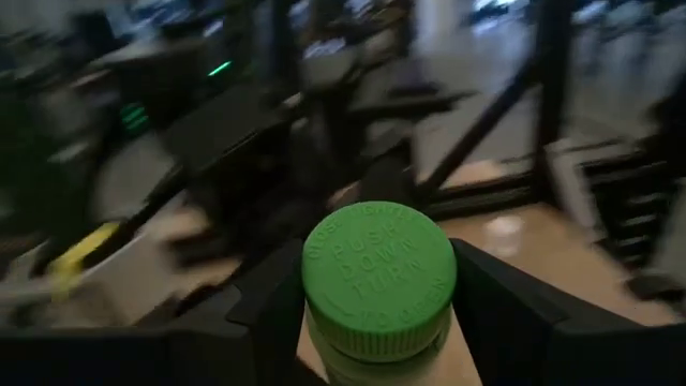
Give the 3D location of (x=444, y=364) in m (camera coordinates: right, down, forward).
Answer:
(0.099, 0.167, 0.346)

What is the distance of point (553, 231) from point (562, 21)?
28.0 cm

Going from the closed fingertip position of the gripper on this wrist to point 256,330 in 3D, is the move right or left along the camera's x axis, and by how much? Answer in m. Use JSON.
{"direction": "left", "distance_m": 0.026}

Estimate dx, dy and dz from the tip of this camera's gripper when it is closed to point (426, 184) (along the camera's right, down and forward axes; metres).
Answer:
(0.116, -0.038, 0.439)

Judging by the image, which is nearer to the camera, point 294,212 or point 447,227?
point 294,212

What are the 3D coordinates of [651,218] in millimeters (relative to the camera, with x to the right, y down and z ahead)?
(517, 36, 582)

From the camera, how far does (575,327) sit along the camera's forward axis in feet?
0.186

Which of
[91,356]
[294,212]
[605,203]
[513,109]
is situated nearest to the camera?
[91,356]

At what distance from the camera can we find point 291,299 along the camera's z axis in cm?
8.5

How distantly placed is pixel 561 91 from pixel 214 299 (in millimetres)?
557

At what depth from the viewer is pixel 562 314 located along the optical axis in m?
0.061

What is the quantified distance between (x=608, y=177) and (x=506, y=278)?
2.041ft

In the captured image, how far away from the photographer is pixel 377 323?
0.081 m

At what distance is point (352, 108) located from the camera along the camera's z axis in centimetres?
100.6

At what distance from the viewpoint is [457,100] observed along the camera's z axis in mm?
943

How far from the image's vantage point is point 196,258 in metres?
0.548

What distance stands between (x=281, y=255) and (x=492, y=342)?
0.055 meters

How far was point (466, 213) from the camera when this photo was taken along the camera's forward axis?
0.559 m

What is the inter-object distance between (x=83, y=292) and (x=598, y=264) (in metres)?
0.574

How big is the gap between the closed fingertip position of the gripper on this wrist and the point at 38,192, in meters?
0.374

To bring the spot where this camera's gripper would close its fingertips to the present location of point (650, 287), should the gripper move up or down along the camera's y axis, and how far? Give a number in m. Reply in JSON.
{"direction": "down", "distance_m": 0.082}

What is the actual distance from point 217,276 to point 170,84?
1.262 ft

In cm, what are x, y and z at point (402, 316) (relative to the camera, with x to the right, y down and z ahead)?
(1.3, 2.8, 8.1)

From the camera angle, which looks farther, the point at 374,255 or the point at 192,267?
the point at 192,267

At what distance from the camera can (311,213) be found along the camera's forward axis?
19.3 cm

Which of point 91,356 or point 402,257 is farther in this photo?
point 402,257

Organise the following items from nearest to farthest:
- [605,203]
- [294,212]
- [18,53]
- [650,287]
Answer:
[294,212] < [650,287] < [605,203] < [18,53]
